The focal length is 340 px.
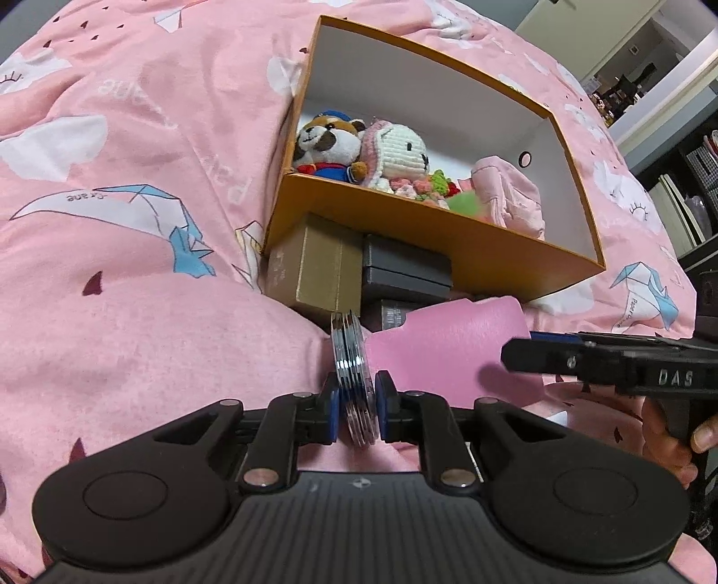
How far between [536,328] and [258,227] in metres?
0.27

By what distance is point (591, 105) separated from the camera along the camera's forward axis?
927 millimetres

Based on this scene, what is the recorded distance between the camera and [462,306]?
0.20m

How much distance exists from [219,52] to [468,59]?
1.954 ft

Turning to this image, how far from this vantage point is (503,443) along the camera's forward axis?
70 millimetres

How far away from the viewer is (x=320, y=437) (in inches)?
3.78

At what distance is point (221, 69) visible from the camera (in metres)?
0.25

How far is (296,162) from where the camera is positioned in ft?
0.86

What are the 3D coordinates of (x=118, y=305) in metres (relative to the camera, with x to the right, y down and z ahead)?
(-0.095, 0.002, 0.108)

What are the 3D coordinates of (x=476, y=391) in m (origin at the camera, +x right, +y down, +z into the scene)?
(0.069, 0.054, 0.185)

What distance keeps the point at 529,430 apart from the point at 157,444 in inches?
3.79

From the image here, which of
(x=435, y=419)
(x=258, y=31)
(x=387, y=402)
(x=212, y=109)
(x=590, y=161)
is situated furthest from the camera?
(x=590, y=161)

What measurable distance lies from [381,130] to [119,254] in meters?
0.22

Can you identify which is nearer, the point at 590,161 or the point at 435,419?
the point at 435,419

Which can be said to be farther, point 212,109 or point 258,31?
point 258,31

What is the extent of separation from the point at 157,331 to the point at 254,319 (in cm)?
4.8

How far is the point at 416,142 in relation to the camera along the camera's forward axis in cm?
25.4

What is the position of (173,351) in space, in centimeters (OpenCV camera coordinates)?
(-7.1, 2.0, 11.3)

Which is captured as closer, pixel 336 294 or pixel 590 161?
pixel 336 294

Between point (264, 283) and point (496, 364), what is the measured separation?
0.553 ft

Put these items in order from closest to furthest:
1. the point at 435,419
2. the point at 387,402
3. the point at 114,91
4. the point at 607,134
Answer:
the point at 435,419
the point at 387,402
the point at 114,91
the point at 607,134

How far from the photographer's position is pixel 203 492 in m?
0.05

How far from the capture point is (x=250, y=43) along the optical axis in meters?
0.28
